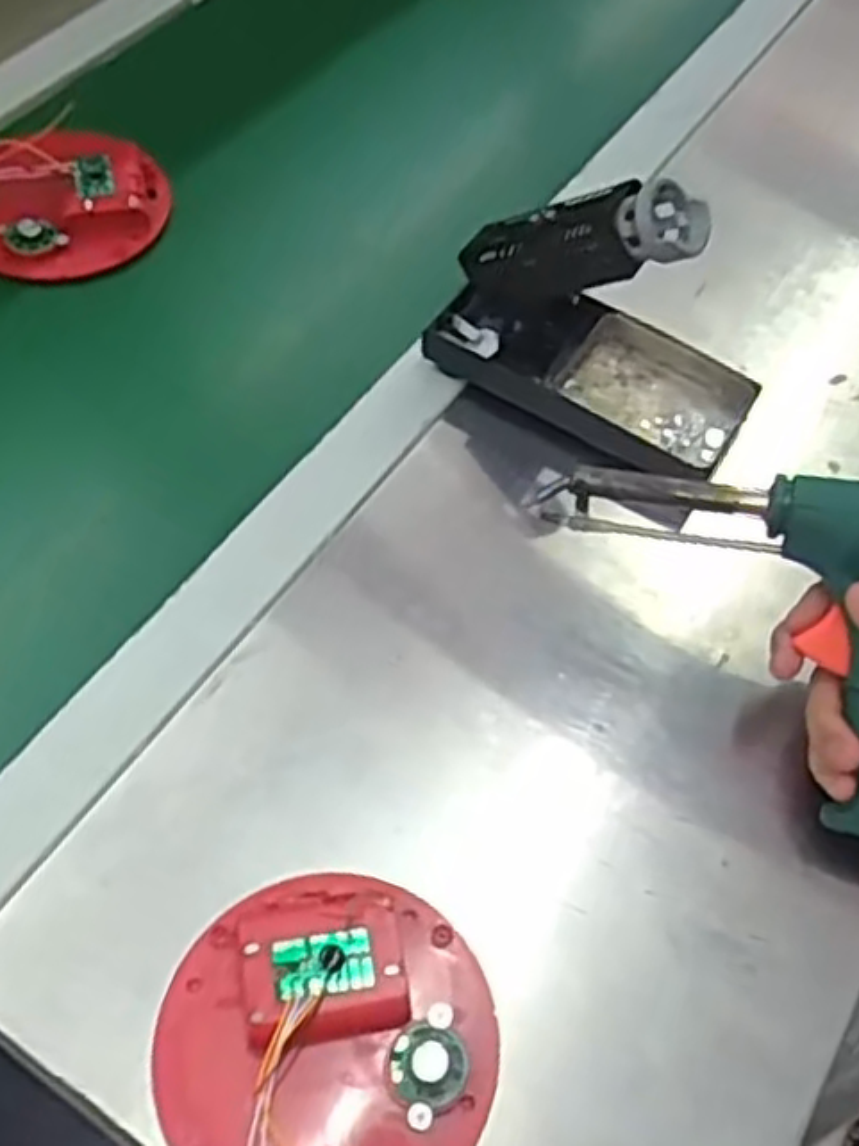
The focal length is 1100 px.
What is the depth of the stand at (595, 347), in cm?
53.0
